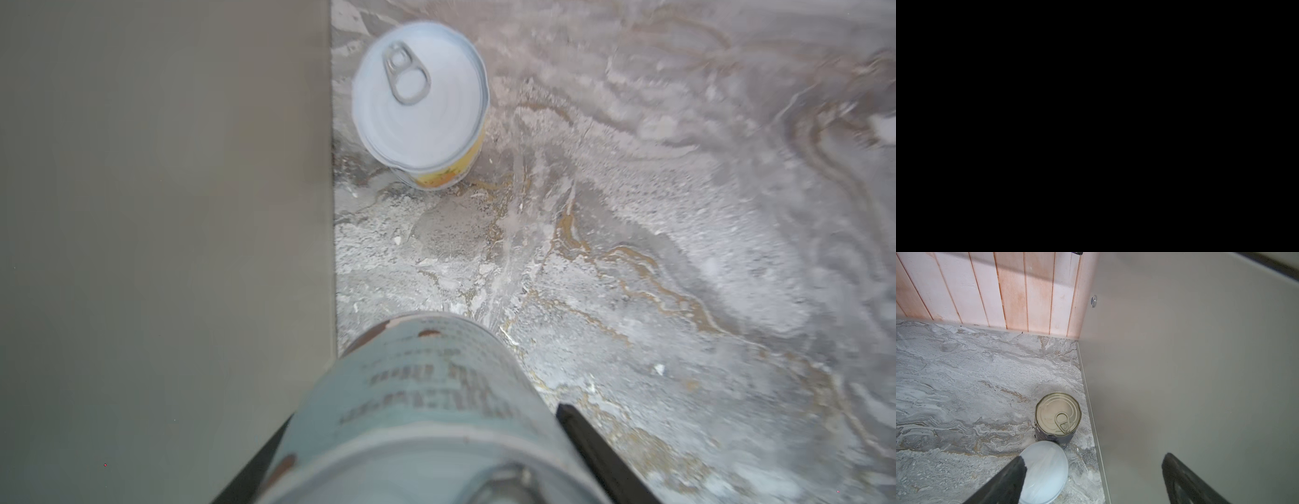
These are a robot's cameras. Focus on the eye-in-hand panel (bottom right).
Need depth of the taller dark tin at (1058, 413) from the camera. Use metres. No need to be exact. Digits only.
0.23
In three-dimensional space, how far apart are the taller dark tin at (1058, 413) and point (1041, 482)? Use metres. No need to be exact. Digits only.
0.09
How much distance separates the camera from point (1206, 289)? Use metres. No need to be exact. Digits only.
0.11
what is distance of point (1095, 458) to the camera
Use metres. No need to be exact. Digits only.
0.31
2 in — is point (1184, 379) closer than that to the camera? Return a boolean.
False
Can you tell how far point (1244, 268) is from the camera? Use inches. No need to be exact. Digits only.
4
